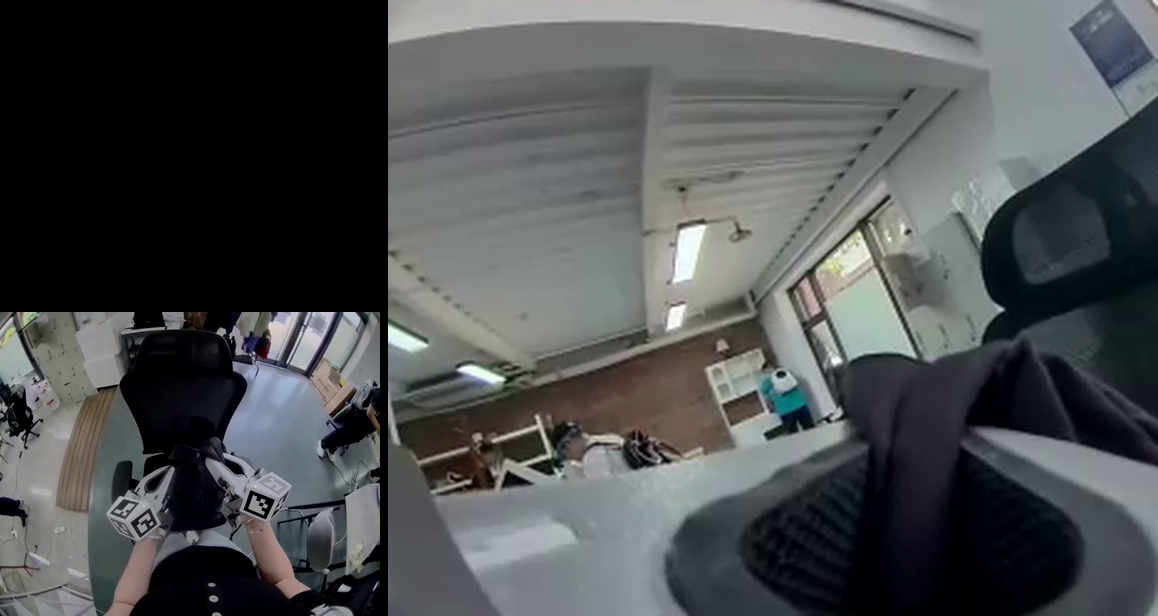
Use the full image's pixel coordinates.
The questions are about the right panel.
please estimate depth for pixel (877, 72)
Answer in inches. 69
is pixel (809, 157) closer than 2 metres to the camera no
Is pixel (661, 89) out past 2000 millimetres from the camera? no
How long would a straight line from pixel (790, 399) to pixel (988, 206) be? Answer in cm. 394
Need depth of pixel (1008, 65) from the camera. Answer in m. 1.69
